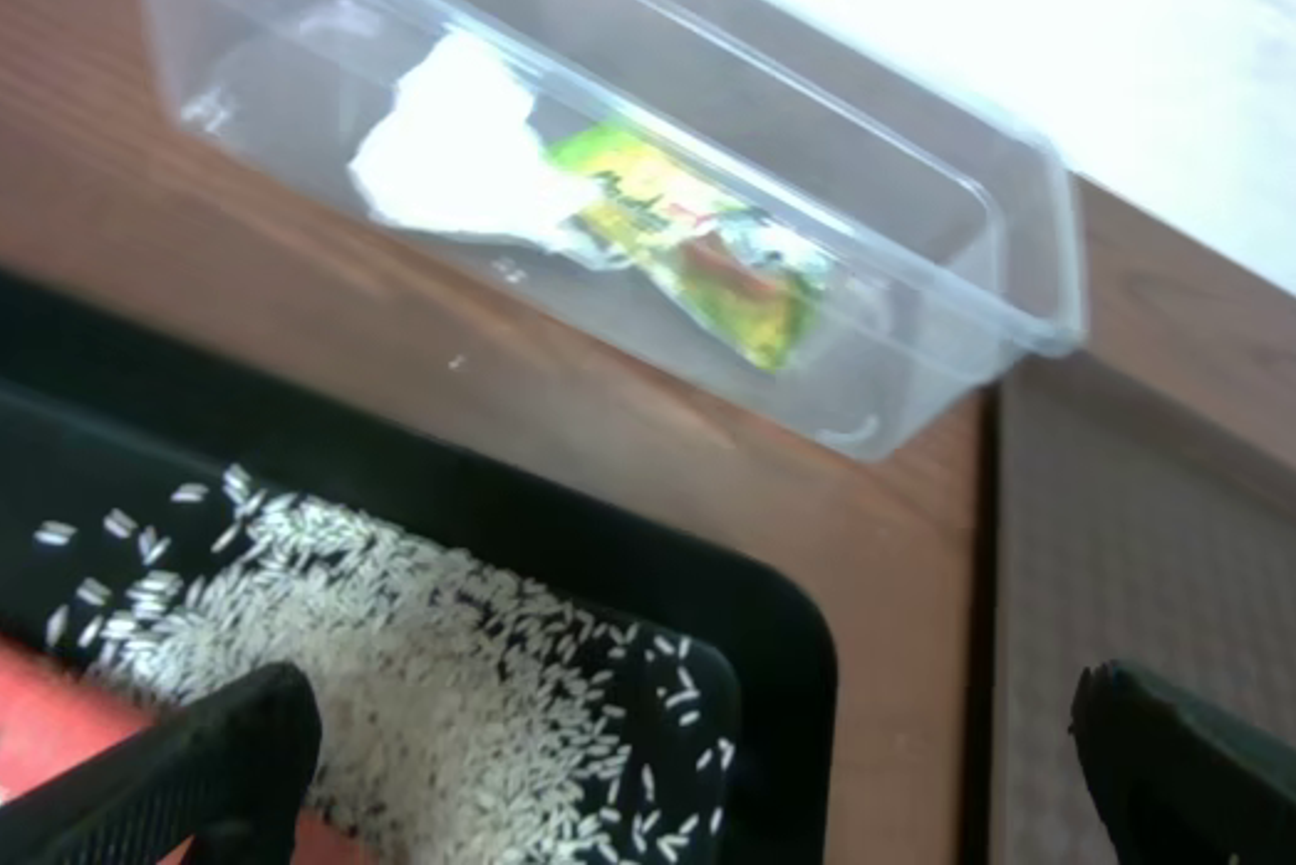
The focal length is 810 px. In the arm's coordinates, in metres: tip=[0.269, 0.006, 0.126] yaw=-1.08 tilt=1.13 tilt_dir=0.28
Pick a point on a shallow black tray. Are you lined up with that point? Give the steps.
Shallow black tray: pixel (38, 380)
Spot straight below the gripper: (474, 848)
Gap right in the picture ~ -0.130 m
Gap up in the picture ~ 0.099 m
Picture right, in the arm's axes = (cos(yaw), sin(yaw)) = (cos(-1.08), sin(-1.08)) = (0.471, -0.882)
Picture up, in the arm's axes = (-sin(yaw), cos(yaw)) = (0.882, 0.471)
Move = gap right * picture right + gap up * picture up = -0.130 * (0.471, -0.882) + 0.099 * (0.882, 0.471) = (0.026, 0.161) m
New position = tip + move = (0.269, 0.006) + (0.026, 0.161) = (0.295, 0.167) m
Length of the move = sqrt(0.026**2 + 0.161**2) = 0.163 m
Lined up (within 0.02 m)? 0.163 >= 0.02, so no
